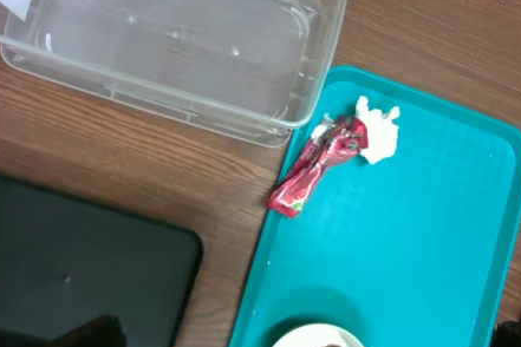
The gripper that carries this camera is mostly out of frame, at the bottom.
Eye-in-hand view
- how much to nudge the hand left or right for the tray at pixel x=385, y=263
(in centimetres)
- Right 9.3 centimetres
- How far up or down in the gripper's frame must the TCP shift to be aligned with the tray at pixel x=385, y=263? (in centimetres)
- Down 20.1 centimetres
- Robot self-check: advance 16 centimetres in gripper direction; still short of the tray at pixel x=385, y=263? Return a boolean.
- True
